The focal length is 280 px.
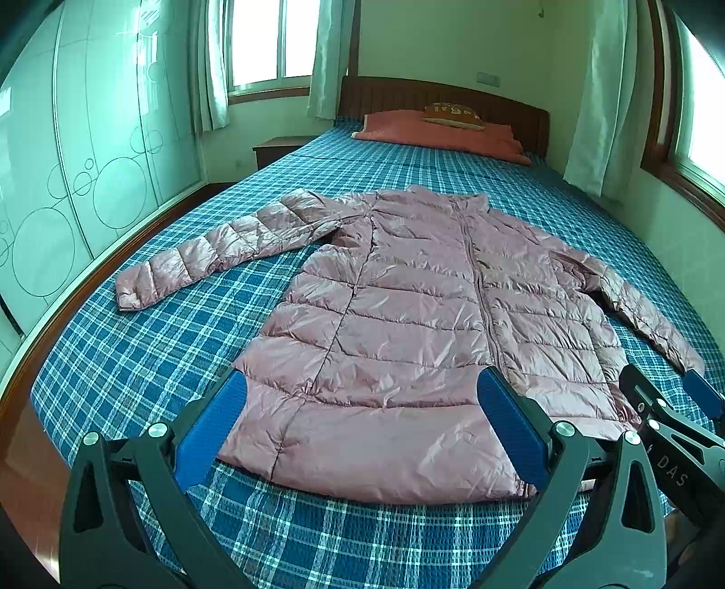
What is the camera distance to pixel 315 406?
24.1 centimetres

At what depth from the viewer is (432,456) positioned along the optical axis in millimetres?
196

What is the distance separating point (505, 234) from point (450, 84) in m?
1.615

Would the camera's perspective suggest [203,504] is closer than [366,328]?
Yes

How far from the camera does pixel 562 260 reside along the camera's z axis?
46.6cm

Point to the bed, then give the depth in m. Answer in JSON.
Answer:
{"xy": [149, 362], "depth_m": 0.268}

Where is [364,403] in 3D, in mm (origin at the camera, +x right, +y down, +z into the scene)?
(2, 101, 247)

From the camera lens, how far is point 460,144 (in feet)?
4.065

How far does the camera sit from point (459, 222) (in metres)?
0.549

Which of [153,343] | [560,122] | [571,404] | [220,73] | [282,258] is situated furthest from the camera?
[220,73]

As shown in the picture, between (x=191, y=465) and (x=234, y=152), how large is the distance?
8.058 feet

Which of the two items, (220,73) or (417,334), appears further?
(220,73)

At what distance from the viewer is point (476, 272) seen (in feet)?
1.375

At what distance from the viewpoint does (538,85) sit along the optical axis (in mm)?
1237

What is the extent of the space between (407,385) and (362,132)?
1.444 meters

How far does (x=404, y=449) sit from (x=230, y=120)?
2.461 meters

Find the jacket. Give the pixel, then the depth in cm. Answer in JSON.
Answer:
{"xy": [408, 344], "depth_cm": 30.4}

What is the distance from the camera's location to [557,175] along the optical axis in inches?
47.50

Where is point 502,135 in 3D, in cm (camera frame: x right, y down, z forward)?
(82.5, -93.0, 129.8)
